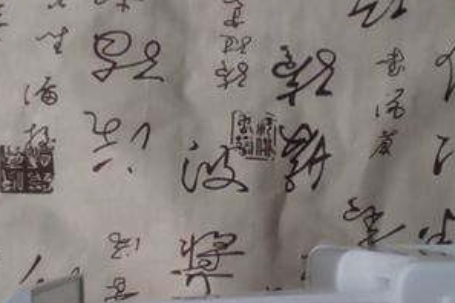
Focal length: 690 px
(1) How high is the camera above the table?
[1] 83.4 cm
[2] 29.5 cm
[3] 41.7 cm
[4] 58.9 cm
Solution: [3]
